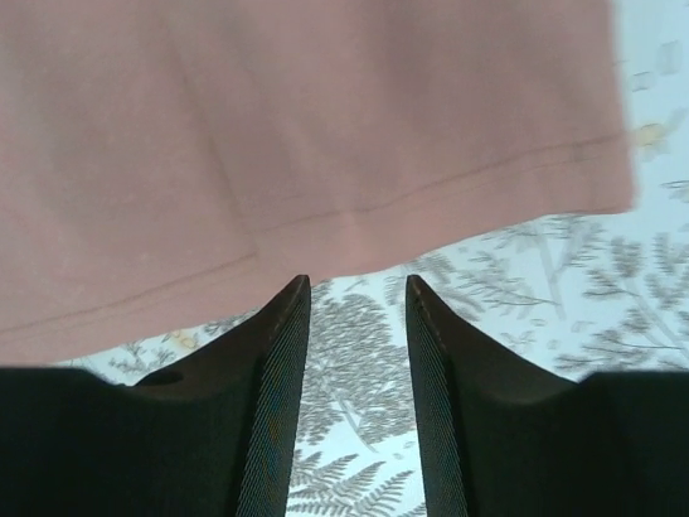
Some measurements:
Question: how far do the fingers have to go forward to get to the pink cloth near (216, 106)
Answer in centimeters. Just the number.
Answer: 6.8

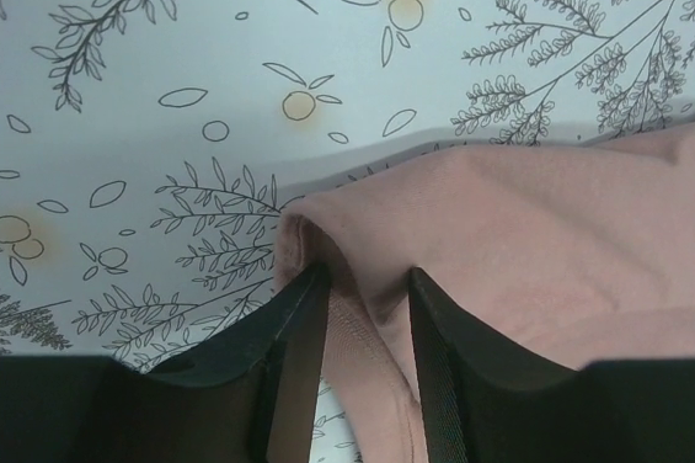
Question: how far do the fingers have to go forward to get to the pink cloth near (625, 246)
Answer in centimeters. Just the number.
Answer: 2.5

